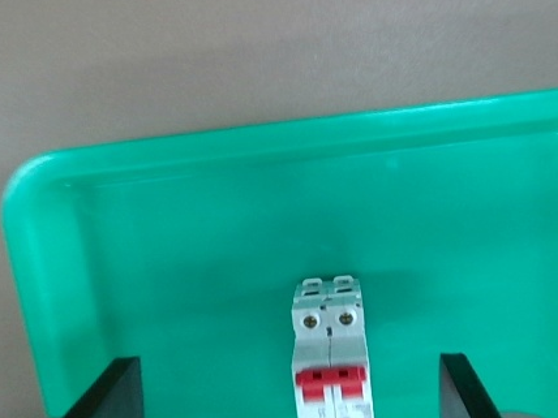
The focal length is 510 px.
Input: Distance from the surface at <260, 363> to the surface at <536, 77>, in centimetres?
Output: That's roughly 22.3 cm.
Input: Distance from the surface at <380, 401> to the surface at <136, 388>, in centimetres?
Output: That's roughly 18.9 cm.
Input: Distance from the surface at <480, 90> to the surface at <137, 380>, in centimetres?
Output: That's roughly 21.1 cm.
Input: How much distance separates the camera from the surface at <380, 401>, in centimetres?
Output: It's about 30.1 cm away.
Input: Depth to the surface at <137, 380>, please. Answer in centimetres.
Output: The depth is 15.3 cm.
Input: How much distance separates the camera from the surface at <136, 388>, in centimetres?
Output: The camera is 15.4 cm from the surface at <136, 388>.
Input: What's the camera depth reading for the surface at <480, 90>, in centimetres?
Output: Estimated at 25.5 cm.
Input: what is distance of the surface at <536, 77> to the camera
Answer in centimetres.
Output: Close to 25.0 cm.
